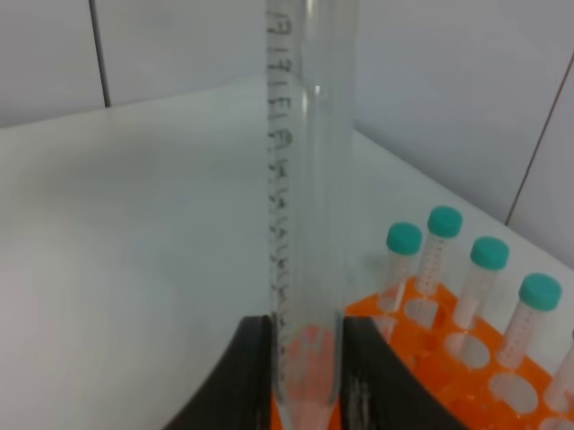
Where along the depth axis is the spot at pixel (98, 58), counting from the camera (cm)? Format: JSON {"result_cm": 66.7}
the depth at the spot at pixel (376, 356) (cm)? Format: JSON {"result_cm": 9.6}
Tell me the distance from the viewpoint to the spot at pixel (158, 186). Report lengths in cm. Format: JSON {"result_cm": 56.3}
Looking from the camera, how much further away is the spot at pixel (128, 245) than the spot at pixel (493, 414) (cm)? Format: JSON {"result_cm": 16.5}
